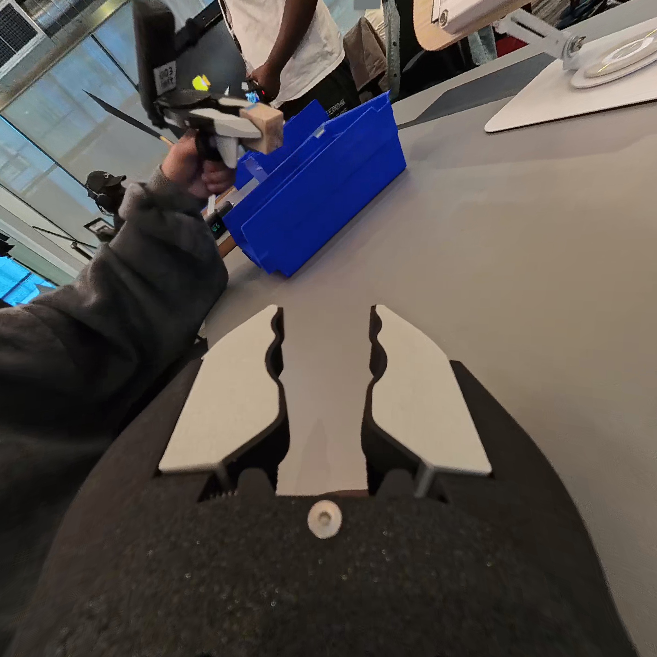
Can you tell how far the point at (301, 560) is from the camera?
About 4.4 cm.

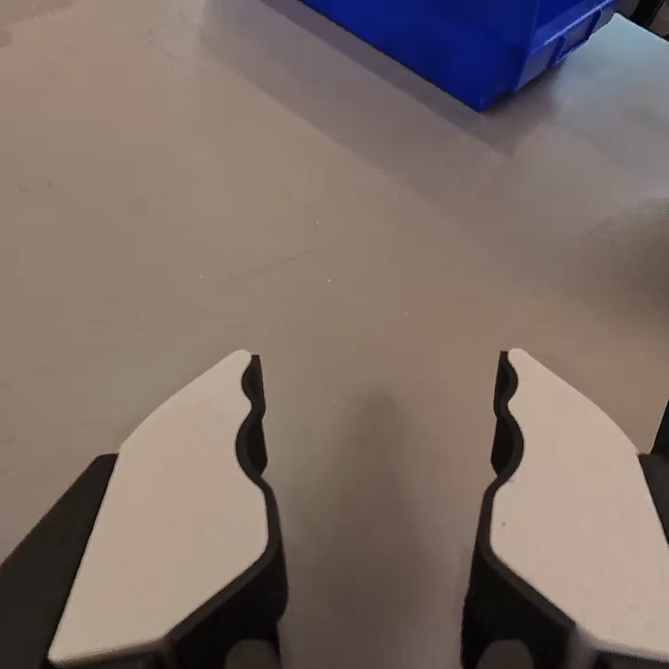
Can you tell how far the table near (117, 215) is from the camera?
About 26.1 cm.

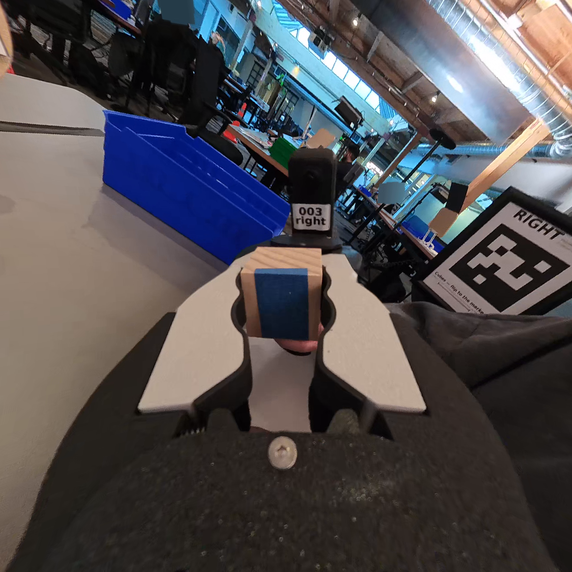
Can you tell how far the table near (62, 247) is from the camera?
About 26.0 cm.

